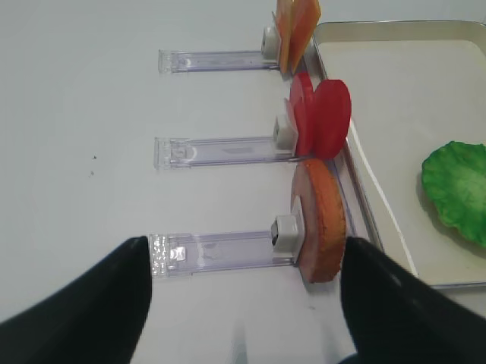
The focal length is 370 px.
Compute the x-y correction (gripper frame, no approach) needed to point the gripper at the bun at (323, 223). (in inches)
2.1 inches to the right; 2.3 inches down.
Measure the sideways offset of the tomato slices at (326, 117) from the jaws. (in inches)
3.0 inches to the right.
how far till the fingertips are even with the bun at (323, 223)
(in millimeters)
116 millimeters.
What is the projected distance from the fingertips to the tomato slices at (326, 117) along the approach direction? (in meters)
0.229 meters.
